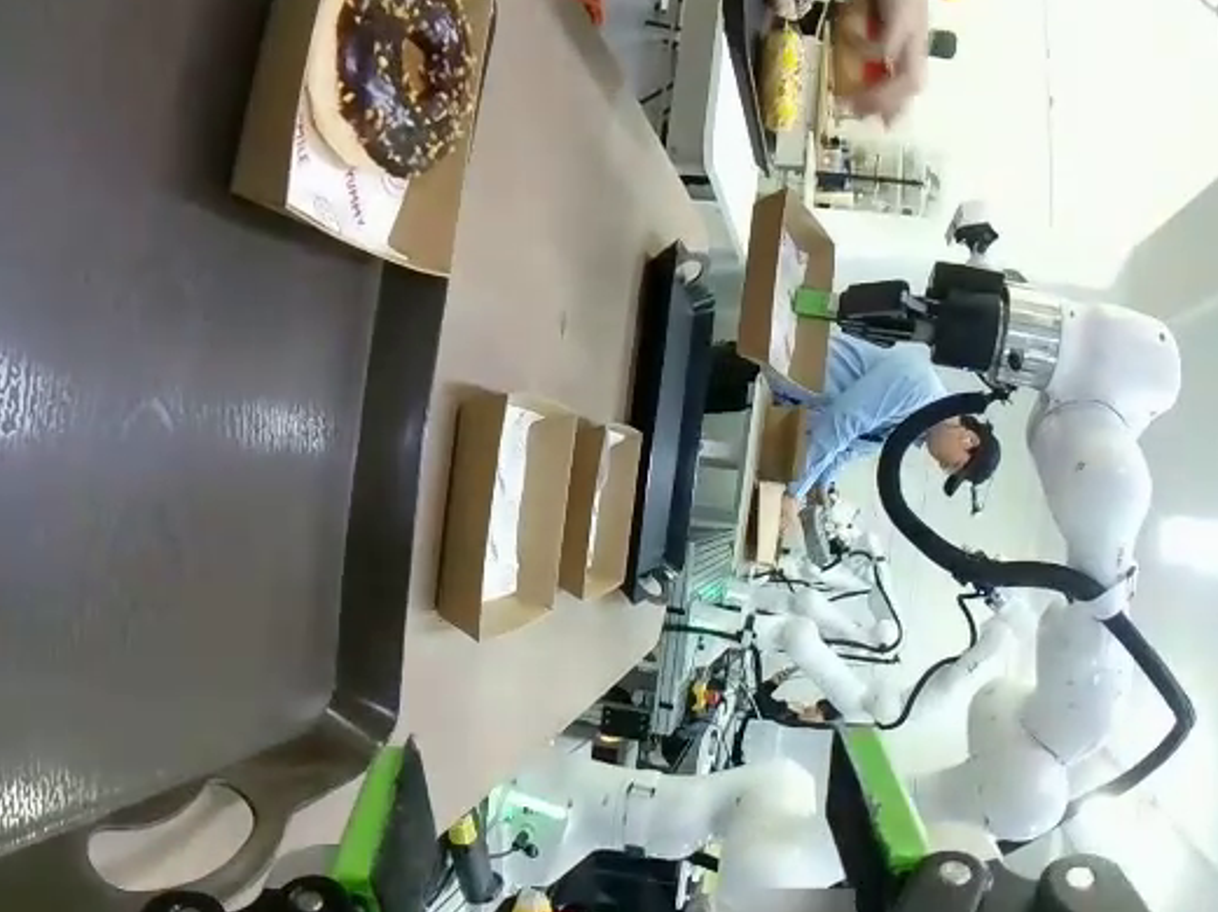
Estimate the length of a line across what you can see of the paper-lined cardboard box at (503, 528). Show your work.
True size ~ 15.8 cm
Opposite edges: (490, 636), (519, 397)
Size in pixels = sqrt((519 - 490)**2 + (636 - 397)**2) = 241 px
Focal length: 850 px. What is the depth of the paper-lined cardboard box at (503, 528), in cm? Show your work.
Depth = focal length * true size / size in pixels = 850 * 15.8 / 241 = 55.7 cm
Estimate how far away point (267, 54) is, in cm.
24.5
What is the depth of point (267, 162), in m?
0.244
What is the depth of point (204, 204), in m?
0.254
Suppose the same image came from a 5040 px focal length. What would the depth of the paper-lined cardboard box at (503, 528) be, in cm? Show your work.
Depth = focal length * true size / size in pixels = 5040 * 15.8 / 241 = 330.4 cm
